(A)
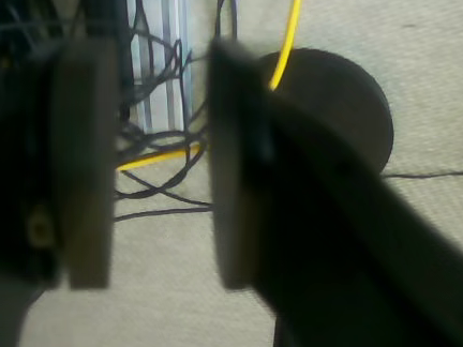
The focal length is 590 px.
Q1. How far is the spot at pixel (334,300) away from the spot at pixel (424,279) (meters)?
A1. 0.015

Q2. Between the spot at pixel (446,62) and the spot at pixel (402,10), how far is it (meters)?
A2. 0.086

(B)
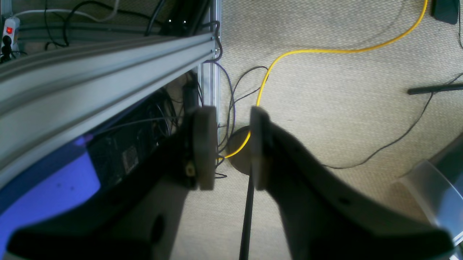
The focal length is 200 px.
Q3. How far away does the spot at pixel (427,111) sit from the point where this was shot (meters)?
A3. 0.664

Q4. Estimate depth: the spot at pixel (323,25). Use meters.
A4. 0.589

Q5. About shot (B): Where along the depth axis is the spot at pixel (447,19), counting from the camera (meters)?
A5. 0.539

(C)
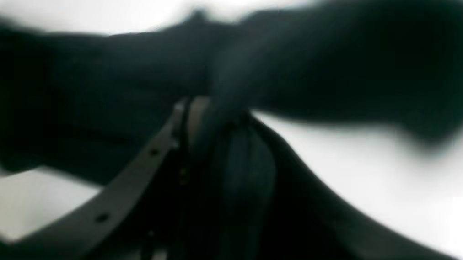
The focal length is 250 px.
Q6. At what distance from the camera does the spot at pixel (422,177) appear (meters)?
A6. 0.221

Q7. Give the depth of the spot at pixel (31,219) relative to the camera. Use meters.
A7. 0.292

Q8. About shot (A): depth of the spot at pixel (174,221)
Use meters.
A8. 0.889

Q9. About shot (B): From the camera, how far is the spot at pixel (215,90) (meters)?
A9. 0.716

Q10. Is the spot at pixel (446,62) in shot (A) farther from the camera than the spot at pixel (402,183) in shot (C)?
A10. Yep.

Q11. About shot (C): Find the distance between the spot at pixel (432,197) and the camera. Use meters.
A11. 0.219

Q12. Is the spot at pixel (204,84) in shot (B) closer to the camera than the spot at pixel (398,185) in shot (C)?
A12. Nope.

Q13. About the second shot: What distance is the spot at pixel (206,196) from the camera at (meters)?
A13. 0.998

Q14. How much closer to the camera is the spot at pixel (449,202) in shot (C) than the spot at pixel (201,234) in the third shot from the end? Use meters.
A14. 0.681

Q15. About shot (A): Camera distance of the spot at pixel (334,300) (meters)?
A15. 0.078

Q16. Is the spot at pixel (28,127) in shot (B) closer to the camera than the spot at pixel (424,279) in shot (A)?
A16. Nope.

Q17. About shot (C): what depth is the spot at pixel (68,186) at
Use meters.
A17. 0.273

